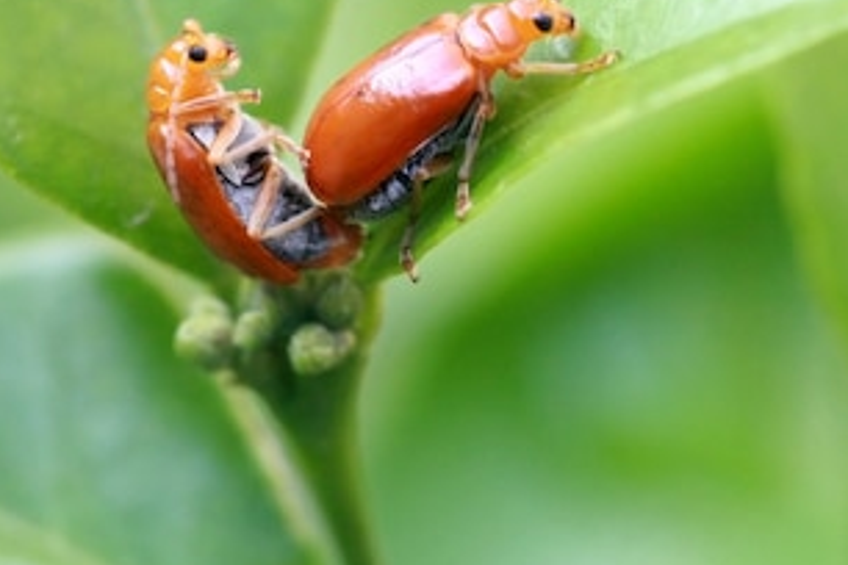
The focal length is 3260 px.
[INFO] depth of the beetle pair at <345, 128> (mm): 81
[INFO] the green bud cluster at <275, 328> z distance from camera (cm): 7.8
